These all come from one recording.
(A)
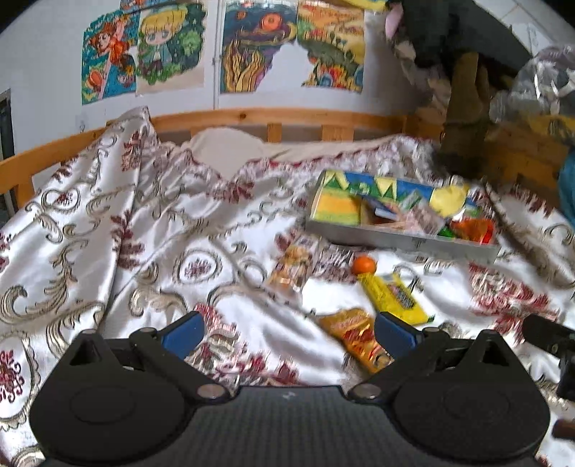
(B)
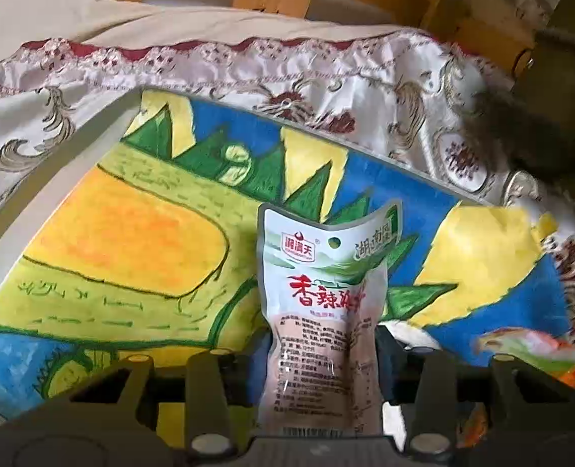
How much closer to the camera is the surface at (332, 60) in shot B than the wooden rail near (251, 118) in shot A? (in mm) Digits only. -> 372
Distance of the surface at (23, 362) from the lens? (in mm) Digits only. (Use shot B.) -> 145
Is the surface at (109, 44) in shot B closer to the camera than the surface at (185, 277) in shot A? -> No
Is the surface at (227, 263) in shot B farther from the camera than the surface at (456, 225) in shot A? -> No
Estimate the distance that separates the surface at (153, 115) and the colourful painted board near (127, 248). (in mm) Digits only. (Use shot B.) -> 125
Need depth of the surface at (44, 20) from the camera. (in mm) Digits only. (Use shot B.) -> 355
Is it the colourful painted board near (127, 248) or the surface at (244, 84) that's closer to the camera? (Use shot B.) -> colourful painted board near (127, 248)
